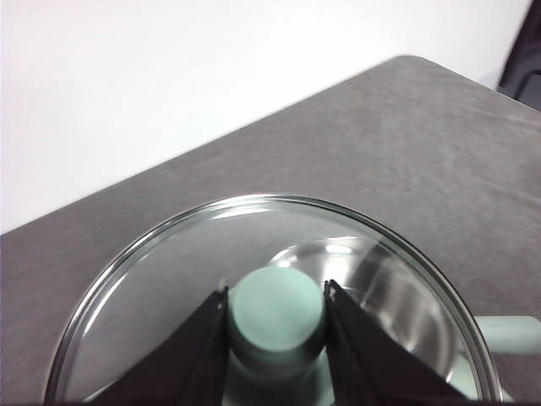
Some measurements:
Input: distance camera point (336, 237)
Give it in cm. Format: JSON
Output: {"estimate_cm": 18.8}
Input: depth of point (357, 62)
Give it in cm. Format: JSON
Output: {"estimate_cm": 79.3}
Input: Is point (197, 184) out past 70 cm from the camera? Format: JSON
Output: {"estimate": false}
Input: is point (267, 347) nearer to camera compared to point (447, 91)
Format: JSON
Output: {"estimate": true}
Input: Depth reading at point (390, 249)? Give it in cm. Format: JSON
Output: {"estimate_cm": 17.8}
Input: I want to know how far point (447, 91) is from point (336, 237). Give it in cm. Format: JSON
Output: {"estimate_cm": 70.4}
